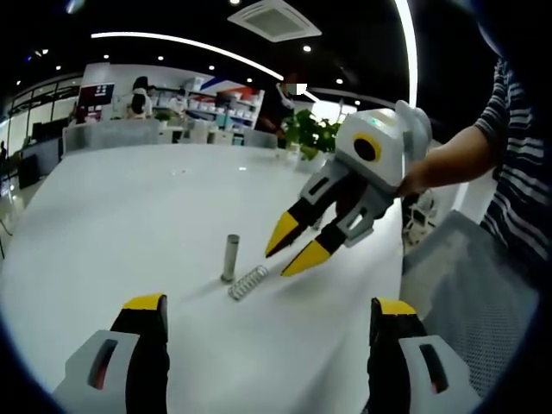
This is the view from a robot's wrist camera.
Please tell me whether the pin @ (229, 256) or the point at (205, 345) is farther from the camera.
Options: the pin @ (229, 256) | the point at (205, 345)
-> the pin @ (229, 256)
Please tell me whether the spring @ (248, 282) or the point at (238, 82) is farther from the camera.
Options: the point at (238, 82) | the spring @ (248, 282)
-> the point at (238, 82)
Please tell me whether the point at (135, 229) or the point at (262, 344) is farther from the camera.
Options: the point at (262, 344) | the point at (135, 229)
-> the point at (135, 229)
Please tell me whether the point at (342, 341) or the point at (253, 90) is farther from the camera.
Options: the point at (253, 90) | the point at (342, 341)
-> the point at (253, 90)
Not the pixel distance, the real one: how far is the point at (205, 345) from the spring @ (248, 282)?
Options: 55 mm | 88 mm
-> 88 mm
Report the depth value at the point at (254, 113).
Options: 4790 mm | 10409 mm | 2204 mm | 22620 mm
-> 4790 mm
